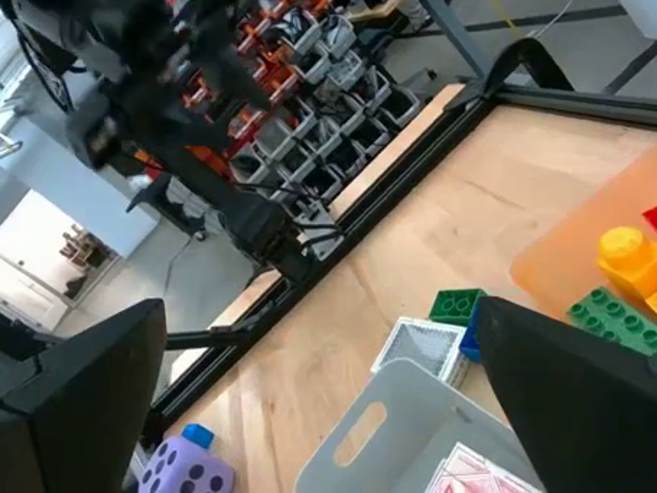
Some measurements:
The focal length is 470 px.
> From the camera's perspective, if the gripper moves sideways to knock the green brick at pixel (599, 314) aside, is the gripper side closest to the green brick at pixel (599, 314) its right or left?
right
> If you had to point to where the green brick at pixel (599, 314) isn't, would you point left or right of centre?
left
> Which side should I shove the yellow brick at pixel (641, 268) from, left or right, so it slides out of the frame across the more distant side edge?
right
